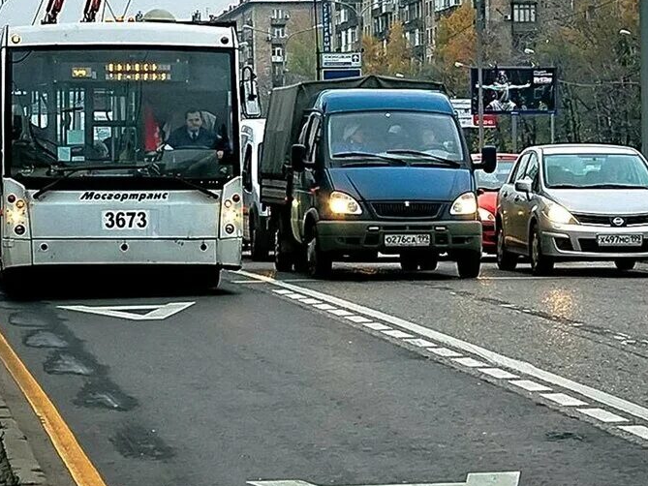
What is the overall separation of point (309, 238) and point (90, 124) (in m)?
4.43

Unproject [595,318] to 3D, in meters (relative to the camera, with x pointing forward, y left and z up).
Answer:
(16.22, -2.35, -0.66)

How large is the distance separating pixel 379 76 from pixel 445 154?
4501 mm

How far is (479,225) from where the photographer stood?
873 inches

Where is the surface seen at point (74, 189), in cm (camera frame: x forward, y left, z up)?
(1926, 256, 55)

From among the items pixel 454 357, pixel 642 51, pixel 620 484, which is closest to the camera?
pixel 620 484

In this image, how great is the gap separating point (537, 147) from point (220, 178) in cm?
683

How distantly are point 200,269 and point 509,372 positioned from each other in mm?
8333

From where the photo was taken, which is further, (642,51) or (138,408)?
(642,51)

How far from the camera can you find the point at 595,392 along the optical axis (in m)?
11.2

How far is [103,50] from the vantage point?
1969 cm

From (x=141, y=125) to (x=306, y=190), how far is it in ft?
13.3

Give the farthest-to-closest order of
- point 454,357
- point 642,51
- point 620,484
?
point 642,51
point 454,357
point 620,484

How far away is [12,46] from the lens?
19.6 metres

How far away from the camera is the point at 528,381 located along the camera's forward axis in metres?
11.8

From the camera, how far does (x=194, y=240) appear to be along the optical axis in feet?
63.9

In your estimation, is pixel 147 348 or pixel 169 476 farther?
pixel 147 348

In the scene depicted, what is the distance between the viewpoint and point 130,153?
19.4 m

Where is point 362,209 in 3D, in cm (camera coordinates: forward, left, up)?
(2188, -45, 39)

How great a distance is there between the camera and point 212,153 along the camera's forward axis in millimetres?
19564

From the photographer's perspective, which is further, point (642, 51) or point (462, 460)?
point (642, 51)

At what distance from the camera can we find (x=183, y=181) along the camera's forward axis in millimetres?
19422

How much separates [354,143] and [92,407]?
1201 cm
